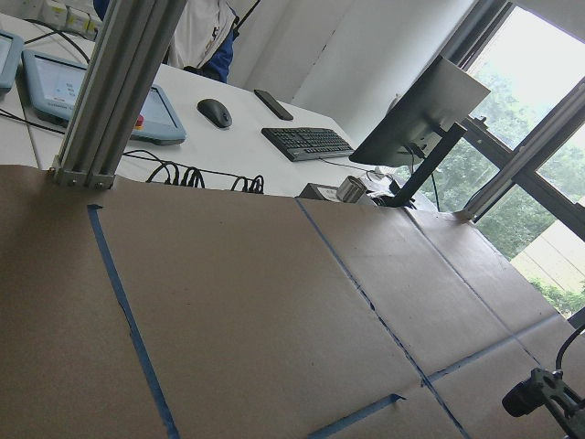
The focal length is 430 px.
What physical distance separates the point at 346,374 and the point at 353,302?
150mm

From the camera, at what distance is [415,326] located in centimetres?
72.8

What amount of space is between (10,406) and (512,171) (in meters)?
1.363

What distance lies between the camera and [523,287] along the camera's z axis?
119.9cm

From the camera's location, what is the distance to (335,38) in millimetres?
2234

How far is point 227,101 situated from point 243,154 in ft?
0.991

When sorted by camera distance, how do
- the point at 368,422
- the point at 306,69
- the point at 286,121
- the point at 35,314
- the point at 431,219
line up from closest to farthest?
the point at 35,314 → the point at 368,422 → the point at 431,219 → the point at 286,121 → the point at 306,69

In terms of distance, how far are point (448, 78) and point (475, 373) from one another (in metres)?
0.687

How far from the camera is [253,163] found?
42.68 inches

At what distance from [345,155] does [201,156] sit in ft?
2.236

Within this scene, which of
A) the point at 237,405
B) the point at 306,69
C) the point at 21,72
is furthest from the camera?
the point at 306,69

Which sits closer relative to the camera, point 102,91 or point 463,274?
point 102,91

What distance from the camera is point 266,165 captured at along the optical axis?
1120 millimetres

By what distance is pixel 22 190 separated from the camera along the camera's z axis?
0.479 meters

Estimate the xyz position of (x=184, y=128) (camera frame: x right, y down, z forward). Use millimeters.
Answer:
(-262, -225, 1025)

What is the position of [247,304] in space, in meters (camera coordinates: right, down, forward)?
(-0.059, 0.105, 0.545)

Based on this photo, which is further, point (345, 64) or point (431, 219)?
point (345, 64)

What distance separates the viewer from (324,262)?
2.369 feet

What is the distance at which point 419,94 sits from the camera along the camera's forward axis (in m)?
1.006

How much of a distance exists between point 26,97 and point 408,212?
2.932ft

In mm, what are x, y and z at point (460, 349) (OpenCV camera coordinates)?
(295, 226, 750)

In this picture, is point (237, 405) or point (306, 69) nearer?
point (237, 405)

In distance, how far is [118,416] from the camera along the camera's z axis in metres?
0.359
